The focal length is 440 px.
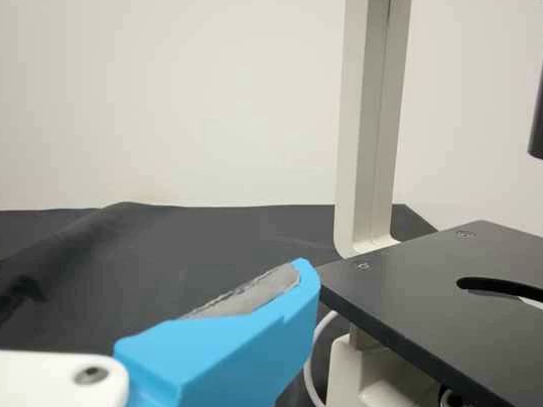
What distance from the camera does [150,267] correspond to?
28.02 inches

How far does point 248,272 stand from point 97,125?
0.52 meters

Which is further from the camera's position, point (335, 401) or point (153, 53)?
point (153, 53)

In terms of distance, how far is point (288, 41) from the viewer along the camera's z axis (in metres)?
0.90

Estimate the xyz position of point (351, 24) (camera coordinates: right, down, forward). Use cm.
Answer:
(5.3, -12.0, 30.3)

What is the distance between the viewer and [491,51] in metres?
0.88

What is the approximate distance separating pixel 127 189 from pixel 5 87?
0.33 metres

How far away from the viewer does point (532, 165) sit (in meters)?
0.94

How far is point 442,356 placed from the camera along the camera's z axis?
19.9 centimetres

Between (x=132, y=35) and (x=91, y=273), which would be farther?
(x=132, y=35)

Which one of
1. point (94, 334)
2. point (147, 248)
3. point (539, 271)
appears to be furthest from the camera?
point (147, 248)

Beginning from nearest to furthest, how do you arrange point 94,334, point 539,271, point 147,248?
point 539,271
point 94,334
point 147,248

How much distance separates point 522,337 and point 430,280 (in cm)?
6.4

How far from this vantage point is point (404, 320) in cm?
22.8

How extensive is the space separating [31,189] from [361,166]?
941 millimetres

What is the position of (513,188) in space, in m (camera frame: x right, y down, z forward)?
(0.508, -0.030, 0.959)

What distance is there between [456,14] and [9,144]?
975 mm

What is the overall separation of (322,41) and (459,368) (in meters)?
0.81

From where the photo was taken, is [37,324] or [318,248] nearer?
[37,324]

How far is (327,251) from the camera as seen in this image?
77.9 cm

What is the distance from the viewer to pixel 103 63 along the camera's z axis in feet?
3.04

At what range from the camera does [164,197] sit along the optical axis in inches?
39.91

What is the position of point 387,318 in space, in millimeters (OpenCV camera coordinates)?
(60, 60, 229)
